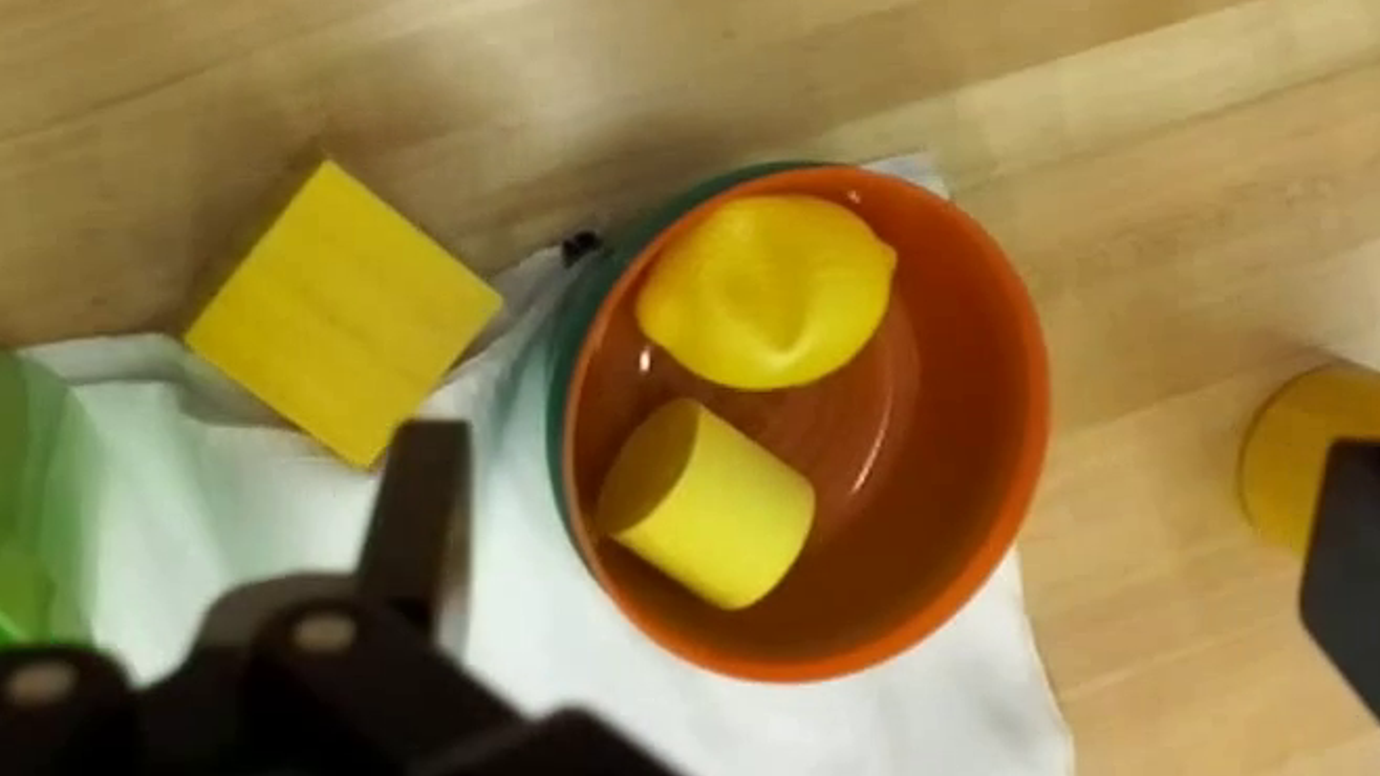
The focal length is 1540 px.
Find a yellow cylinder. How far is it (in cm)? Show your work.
Pixel: (722, 516)
Edges: (621, 449), (792, 563)
Apparent size = √((792 - 621)² + (563 - 449)²) = 206 px
True size ≈ 5.0 cm
Distance from the camera = focal length × true size / apparent size = 1540 × 5.0 / 206 = 37.4 cm
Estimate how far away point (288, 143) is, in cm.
38.1
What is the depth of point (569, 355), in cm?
35.1
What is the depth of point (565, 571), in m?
0.41
